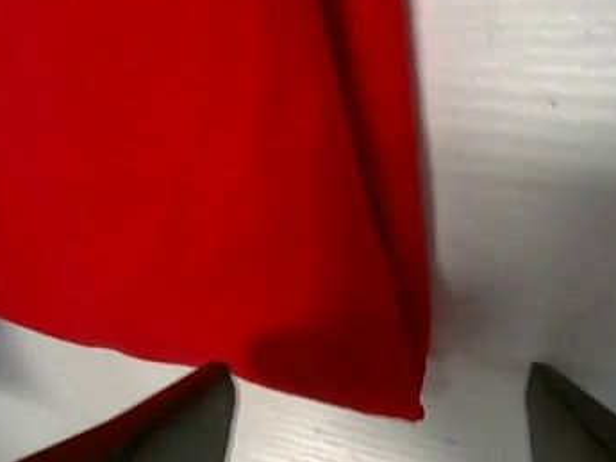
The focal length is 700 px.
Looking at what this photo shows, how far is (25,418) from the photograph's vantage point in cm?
31.4

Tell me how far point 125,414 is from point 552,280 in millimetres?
80

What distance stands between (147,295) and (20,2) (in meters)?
0.077

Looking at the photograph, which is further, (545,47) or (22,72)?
(22,72)

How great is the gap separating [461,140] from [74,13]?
0.092m

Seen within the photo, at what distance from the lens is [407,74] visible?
12.7 cm

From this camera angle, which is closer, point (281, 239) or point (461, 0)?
point (461, 0)

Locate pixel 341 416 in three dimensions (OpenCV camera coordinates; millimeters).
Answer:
(9, 50, 187)

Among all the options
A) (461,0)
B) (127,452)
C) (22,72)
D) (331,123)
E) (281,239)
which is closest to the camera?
(127,452)

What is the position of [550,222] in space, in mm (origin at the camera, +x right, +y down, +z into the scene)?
(44, -2, 124)

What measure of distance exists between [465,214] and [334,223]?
29 millimetres

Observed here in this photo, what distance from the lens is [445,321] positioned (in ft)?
0.492

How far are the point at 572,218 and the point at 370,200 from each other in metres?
0.042

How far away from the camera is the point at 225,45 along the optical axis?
14.5 cm

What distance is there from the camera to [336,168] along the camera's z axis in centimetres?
14.3

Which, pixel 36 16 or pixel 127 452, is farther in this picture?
pixel 36 16

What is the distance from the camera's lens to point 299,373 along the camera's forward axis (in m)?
0.180

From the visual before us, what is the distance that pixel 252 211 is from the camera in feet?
0.531

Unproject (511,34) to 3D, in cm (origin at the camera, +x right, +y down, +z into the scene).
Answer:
(3.3, -3.2, 11.4)

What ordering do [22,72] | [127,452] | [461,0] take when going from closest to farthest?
[127,452] < [461,0] < [22,72]

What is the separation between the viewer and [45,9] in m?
0.172

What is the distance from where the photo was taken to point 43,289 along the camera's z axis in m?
0.234

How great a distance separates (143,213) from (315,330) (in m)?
0.054
